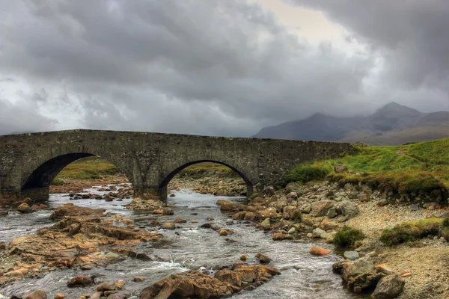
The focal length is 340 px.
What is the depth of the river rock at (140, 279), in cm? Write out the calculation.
Opposite edges: (132, 279), (145, 279)
True span ≈ 35.7 cm
Span in pixels = 145 - 132 = 13 px
Depth = focal length × true span / span in pixels = 340 × 35.7 / 13 = 933.7 cm
